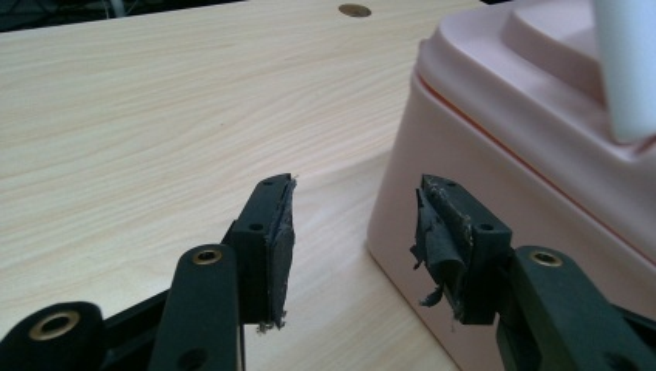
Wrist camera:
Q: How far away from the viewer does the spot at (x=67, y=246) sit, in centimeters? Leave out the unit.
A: 20.4
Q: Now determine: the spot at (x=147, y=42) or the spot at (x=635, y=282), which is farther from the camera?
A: spot at (x=147, y=42)
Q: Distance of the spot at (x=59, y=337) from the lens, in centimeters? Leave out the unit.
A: 5.3
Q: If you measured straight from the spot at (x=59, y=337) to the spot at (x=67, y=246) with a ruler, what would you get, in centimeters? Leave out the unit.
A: 19.2
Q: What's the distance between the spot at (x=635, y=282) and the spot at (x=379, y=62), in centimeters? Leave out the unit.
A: 35.5
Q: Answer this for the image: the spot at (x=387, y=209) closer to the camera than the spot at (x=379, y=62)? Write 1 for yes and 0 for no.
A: 1
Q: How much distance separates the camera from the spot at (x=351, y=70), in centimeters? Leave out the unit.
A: 38.1
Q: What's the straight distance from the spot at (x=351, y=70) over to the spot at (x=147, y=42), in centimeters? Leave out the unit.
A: 23.1
